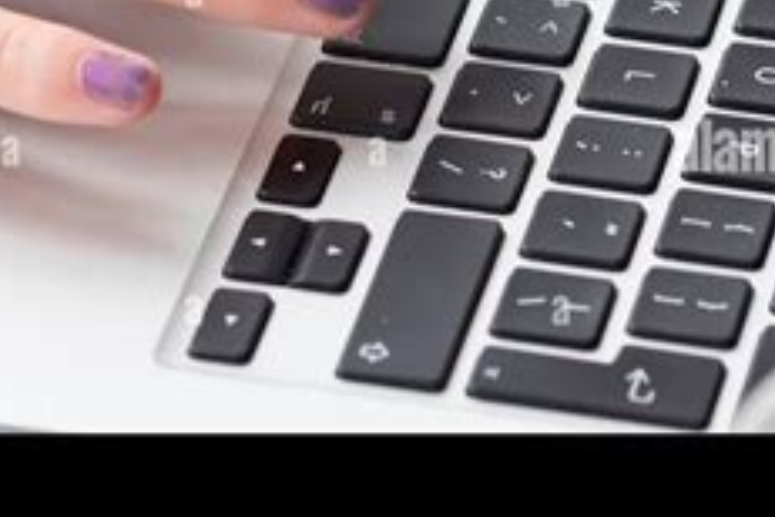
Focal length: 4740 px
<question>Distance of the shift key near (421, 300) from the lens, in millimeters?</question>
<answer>621 mm.</answer>
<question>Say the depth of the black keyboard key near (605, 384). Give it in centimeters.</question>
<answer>It's about 60.8 cm away.</answer>
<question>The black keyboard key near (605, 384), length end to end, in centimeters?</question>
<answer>It's 3.1 cm long.</answer>
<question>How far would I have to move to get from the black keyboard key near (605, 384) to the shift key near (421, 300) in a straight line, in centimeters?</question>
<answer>Around 2.8 cm.</answer>
